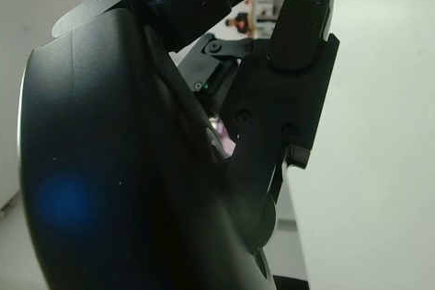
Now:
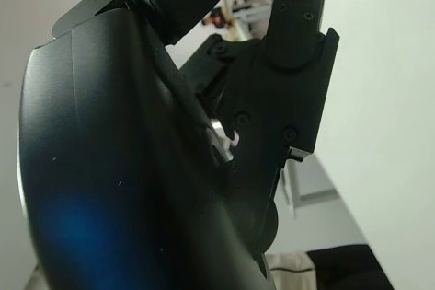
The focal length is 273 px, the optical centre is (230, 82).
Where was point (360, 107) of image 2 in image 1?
[335, 146]
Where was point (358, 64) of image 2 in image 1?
[343, 104]
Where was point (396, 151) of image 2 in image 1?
[355, 200]
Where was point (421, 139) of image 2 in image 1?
[378, 195]
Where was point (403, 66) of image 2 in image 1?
[379, 118]
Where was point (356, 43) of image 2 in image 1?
[346, 83]
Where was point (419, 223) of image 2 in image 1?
[357, 278]
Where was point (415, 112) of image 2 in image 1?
[378, 167]
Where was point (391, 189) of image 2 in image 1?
[341, 236]
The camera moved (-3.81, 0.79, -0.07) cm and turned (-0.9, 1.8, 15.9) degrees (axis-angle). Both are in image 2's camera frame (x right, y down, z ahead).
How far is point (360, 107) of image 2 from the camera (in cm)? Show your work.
Match in image 1: (335, 146)
Lens distortion: small
With the camera's turn undone = (335, 146) rotated by (0.9, -1.8, -15.9) degrees = (338, 111)
Shift in x = 338 - 360 = -22 px
Pixels from centre = 338 - 230 = 108 px
Depth = (focal length * move right - pixels from centre * move ahead) / shift = (273 * (-3.81) - 108 * (-0.07)) / (-22) = (-1040.13 - (-7.56)) / (-22) = -1032.57 / (-22) = 46.9 cm
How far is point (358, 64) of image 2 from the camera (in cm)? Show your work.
Match in image 1: (343, 104)
Lens distortion: small
With the camera's turn undone = (343, 104) rotated by (0.9, -1.8, -15.9) degrees = (334, 69)
Shift in x = 334 - 358 = -24 px
Pixels from centre = 334 - 230 = 104 px
Depth = (focal length * move right - pixels from centre * move ahead) / shift = (273 * (-3.81) - 104 * (-0.07)) / (-24) = (-1040.13 - (-7.28)) / (-24) = -1032.85 / (-24) = 43.0 cm
